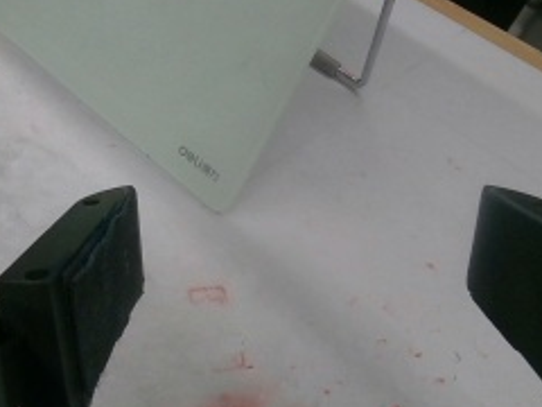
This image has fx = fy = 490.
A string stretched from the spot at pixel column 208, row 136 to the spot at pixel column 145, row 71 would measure 4.2 cm.
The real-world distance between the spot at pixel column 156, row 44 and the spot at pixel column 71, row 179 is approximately 6.6 cm.
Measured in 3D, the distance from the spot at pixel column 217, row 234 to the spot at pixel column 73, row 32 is 11.8 cm.
